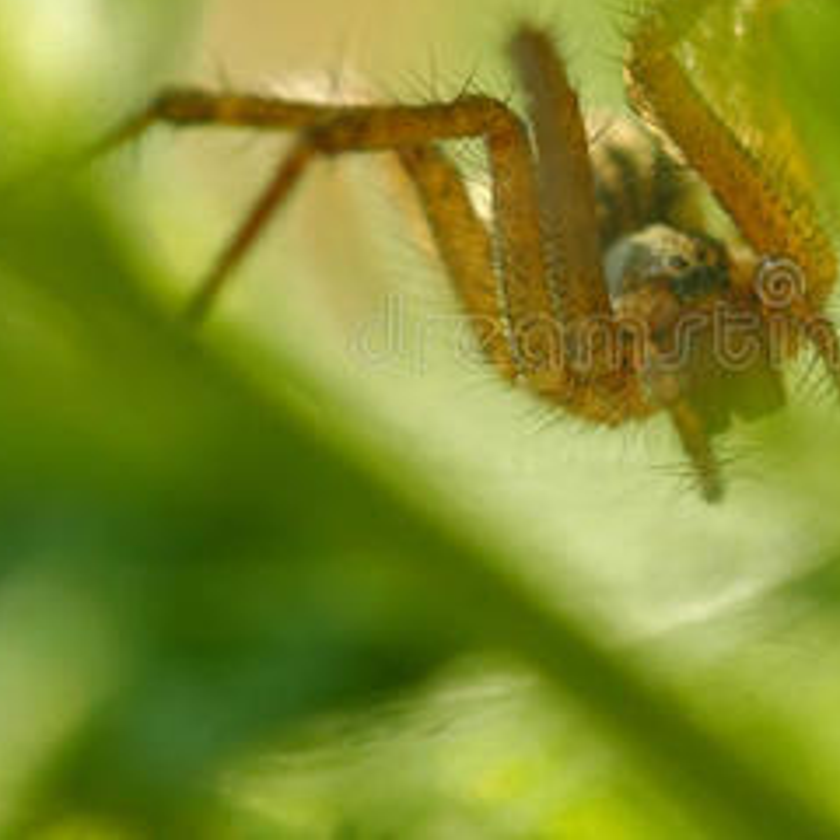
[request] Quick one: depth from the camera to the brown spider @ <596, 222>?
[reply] about 2.8 inches
